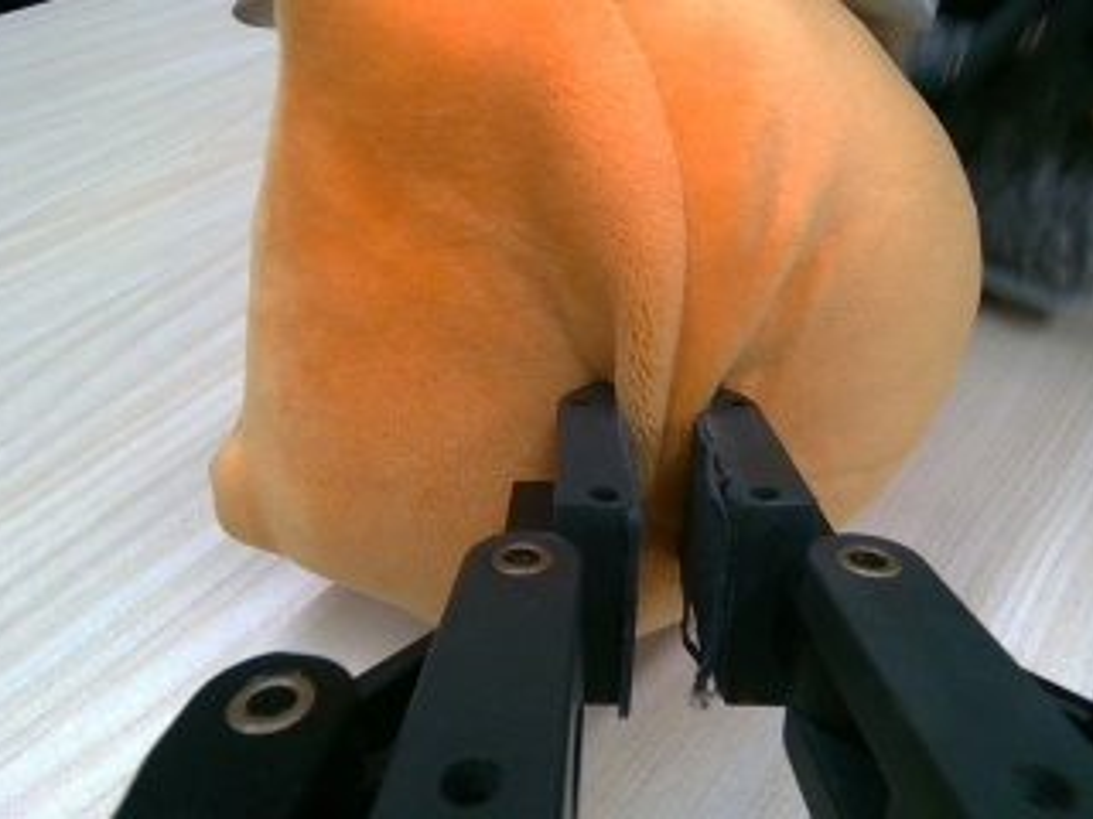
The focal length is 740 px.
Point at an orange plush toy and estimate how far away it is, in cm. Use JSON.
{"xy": [514, 223], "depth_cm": 9.4}
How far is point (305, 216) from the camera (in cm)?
9.8
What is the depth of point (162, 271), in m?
0.224
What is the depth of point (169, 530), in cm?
16.7
